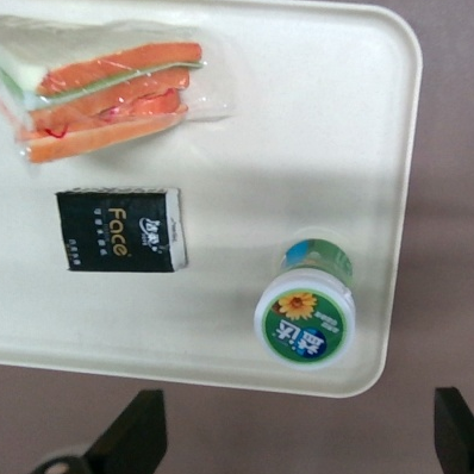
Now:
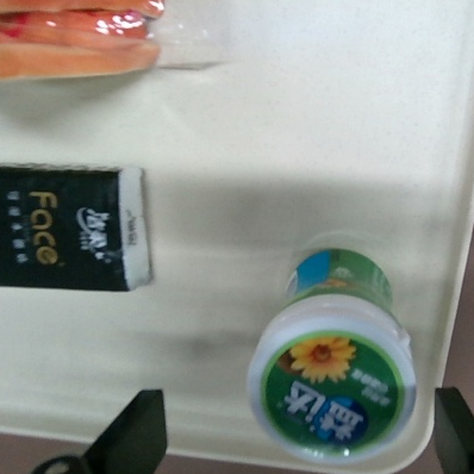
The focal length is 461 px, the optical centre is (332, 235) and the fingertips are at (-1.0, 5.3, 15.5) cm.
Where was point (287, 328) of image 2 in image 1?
[276, 288]
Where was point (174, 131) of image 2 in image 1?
[199, 163]
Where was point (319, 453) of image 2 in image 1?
[299, 362]
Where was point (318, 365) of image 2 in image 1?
[295, 309]
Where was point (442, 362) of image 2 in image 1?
[388, 315]
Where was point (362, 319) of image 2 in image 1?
[321, 282]
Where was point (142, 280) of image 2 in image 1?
[181, 264]
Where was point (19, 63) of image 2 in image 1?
[111, 136]
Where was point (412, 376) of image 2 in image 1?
[352, 315]
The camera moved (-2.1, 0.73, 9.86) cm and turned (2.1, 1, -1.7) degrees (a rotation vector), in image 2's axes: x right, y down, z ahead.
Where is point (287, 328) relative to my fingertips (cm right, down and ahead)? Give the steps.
Match in image 1: (276, 288)
Lens distortion: small
Corrected for the turn = (276, 288) rotated by (-2.1, -1, 1.7) degrees = (266, 304)
Parallax in y = 304 − 328 = -24 px
Pixels from centre = 304 − 235 = 69 px
Depth = (focal length × move down − pixels from centre × move ahead) ÷ parallax = (461 × 0.73 − 69 × 9.86) ÷ (-24) = (336.53 − 680.34) ÷ (-24) = -343.81 ÷ (-24) = 14.3 cm
Right of the camera = (x − centre x) × depth ÷ focal length = (287 − 332) × 14.3 ÷ 461 = -1.4 cm
Down from the camera = (y − centre y) × depth ÷ focal length = (328 − 235) × 14.3 ÷ 461 = 2.9 cm
From the fingertips = (right, down, depth) − fingertips = (-1.4, 2.9, 14.3) − (-1.0, 5.3, 15.5) = (-0.4, -2.4, -1.2) cm
Between the fingers? no
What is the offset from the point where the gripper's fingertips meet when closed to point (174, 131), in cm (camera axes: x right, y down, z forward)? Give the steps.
Match in image 1: (199, 163)
Lens distortion: small
Corrected for the turn = (199, 163) rotated by (-2.1, -1, 1.7) degrees = (193, 176)
Parallax in y = 176 − 131 = 45 px
Pixels from centre = 176 − 235 = -59 px
Depth = (focal length × move down − pixels from centre × move ahead) ÷ parallax = (461 × 0.73 − (-59) × 9.86) ÷ 45 = (336.53 − (-581.74)) ÷ 45 = 918.27 ÷ 45 = 20.4 cm
Right of the camera = (x − centre x) × depth ÷ focal length = (174 − 332) × 20.4 ÷ 461 = -7.0 cm
Down from the camera = (y − centre y) × depth ÷ focal length = (131 − 235) × 20.4 ÷ 461 = -4.6 cm
From the fingertips = (right, down, depth) − fingertips = (-7.0, -4.6, 20.4) − (-1.0, 5.3, 15.5) = (-6.0, -9.9, 4.9) cm
Between the fingers? no
